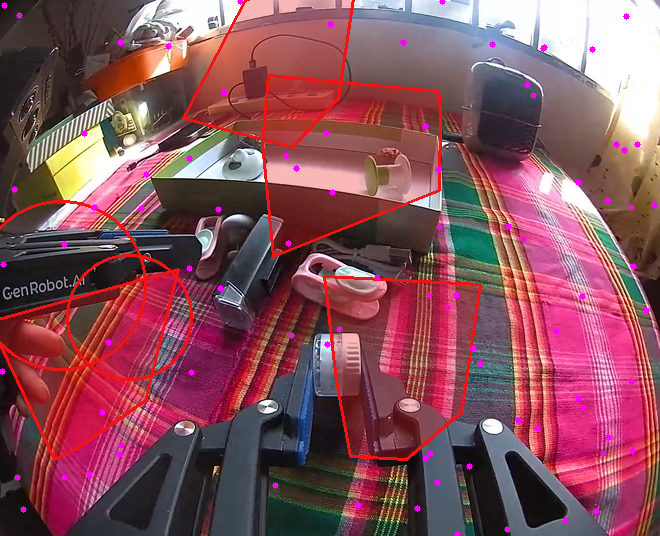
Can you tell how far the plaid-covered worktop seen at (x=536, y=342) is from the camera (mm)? 124 millimetres.
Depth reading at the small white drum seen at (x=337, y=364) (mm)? 101 millimetres.
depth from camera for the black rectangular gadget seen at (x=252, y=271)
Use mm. 135 millimetres.
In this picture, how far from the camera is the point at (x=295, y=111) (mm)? 434 millimetres.
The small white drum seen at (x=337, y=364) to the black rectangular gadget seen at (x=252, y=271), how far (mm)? 64 millimetres.
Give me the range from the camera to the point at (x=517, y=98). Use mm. 235 millimetres.
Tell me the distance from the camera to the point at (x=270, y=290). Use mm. 148 millimetres.
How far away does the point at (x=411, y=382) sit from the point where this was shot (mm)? 117 millimetres.
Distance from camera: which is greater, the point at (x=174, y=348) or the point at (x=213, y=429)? The point at (x=174, y=348).
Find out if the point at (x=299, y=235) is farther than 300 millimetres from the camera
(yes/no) No.
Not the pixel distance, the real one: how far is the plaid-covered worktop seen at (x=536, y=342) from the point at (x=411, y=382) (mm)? 85 millimetres.
